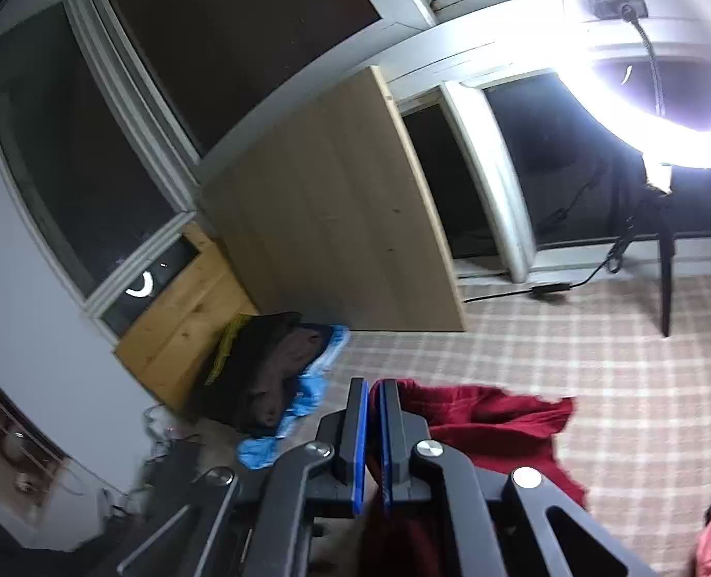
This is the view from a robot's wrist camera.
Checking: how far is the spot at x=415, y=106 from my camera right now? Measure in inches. 15.4
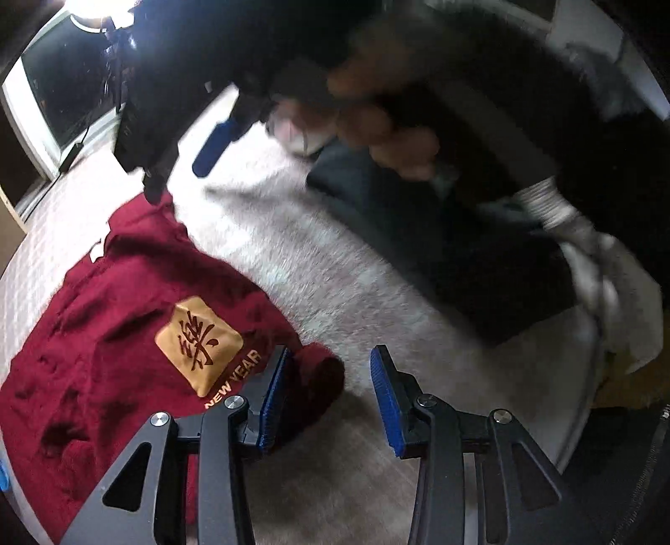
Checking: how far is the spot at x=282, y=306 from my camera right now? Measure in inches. 5.6
